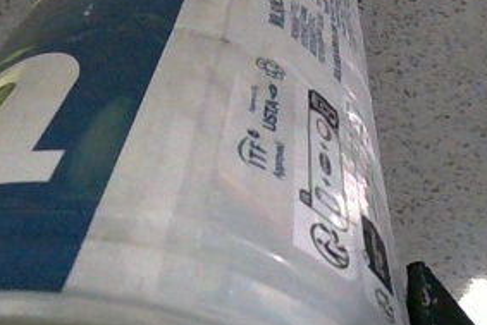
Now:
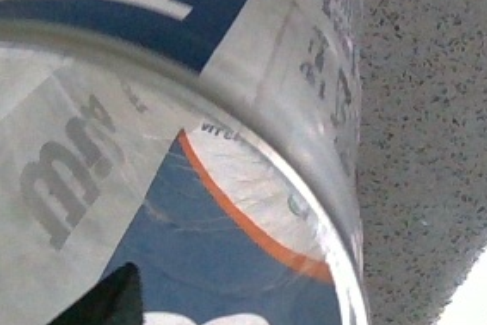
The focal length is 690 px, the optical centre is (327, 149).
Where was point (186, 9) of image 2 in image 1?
moved
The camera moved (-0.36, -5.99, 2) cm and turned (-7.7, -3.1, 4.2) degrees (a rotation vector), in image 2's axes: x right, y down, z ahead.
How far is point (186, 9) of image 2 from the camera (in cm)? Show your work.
Match in image 1: it moved, so can't triangulate
Depth by eye ≈ 9.5 cm
